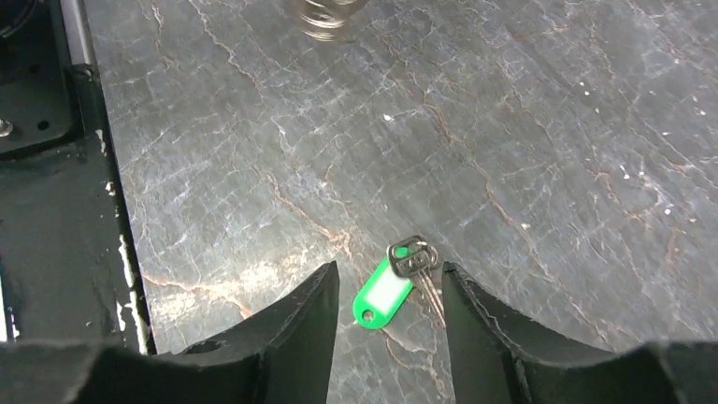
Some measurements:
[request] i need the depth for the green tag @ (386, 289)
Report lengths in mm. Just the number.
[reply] 218
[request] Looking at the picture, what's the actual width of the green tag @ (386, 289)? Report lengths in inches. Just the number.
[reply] 0.9
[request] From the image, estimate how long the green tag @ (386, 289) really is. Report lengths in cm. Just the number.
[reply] 3.2
